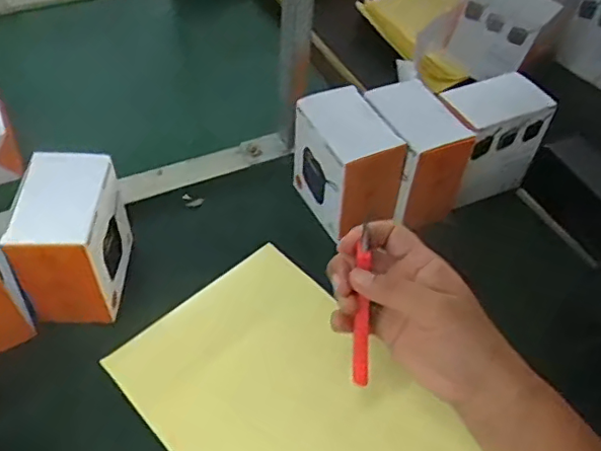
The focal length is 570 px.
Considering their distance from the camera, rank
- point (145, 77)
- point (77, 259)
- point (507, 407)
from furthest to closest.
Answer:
point (145, 77) → point (77, 259) → point (507, 407)

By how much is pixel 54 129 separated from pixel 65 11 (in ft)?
0.825

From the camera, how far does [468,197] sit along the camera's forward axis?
24.07 inches

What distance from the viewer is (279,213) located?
60.4cm

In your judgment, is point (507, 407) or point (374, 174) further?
point (374, 174)

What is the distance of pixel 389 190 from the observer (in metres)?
0.542

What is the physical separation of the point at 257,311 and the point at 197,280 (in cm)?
9.7

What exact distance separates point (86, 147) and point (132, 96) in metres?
0.155

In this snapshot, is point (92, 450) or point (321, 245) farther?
point (321, 245)

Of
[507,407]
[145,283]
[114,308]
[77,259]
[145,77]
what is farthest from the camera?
[145,77]

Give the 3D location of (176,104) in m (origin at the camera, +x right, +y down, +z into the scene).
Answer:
(-0.238, -0.232, 1.096)

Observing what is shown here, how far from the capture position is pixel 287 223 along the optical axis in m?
0.602

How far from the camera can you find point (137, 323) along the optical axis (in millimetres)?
534

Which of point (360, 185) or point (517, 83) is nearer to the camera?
point (360, 185)

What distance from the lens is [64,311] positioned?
1.586 ft

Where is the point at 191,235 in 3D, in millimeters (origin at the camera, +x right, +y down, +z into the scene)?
(-113, 10, 590)

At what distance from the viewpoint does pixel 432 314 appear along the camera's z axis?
1.151ft

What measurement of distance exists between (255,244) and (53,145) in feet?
2.278

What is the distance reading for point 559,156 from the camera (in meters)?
0.596

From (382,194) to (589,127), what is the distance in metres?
0.439

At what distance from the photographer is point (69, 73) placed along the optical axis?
0.999m

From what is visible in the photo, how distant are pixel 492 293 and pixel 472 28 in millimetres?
342

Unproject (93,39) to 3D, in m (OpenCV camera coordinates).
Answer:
(-0.348, -0.314, 0.954)
